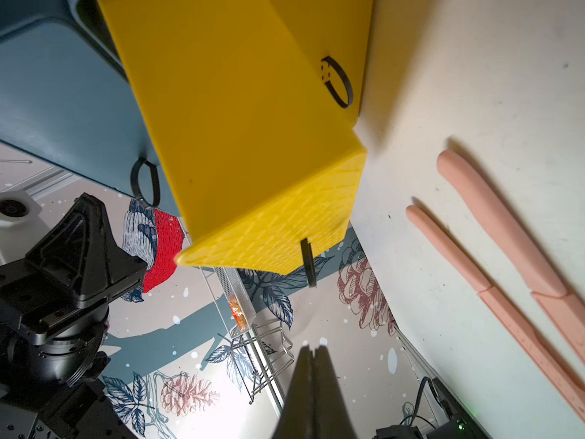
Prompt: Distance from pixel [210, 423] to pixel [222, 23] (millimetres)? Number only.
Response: 872

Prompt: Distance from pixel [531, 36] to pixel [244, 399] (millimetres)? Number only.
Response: 833

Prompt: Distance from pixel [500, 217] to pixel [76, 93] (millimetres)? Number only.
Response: 223

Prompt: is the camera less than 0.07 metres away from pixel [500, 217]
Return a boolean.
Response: False

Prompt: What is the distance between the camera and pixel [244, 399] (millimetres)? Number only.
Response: 693

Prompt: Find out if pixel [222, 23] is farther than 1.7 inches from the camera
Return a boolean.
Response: True

